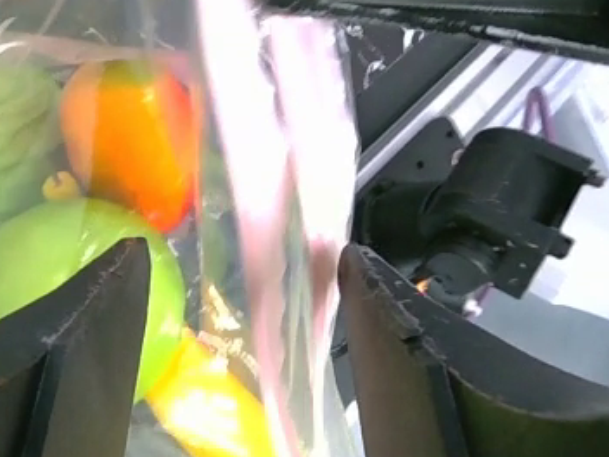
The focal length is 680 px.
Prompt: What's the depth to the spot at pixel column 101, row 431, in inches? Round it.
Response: About 4 inches

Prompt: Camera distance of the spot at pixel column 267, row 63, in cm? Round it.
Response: About 14 centimetres

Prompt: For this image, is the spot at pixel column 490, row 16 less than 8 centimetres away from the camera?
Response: No

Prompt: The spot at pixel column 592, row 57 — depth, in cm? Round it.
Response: About 14 centimetres

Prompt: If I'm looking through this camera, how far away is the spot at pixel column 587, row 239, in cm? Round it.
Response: About 36 centimetres

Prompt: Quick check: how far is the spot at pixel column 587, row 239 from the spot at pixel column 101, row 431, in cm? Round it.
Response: About 31 centimetres

